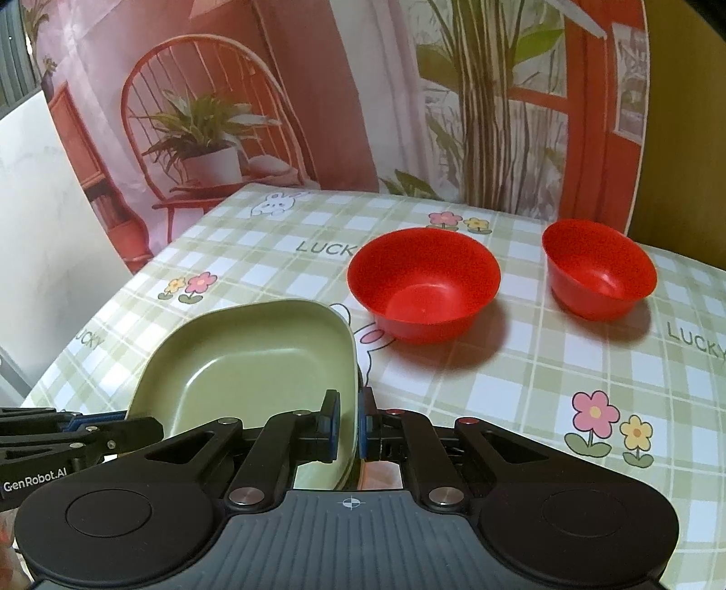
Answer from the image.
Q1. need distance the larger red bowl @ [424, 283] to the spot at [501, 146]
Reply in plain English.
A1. ~25.2 cm

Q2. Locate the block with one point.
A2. I can't find the block in this picture.

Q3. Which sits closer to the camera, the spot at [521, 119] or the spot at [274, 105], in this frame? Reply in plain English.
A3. Looks like the spot at [521, 119].

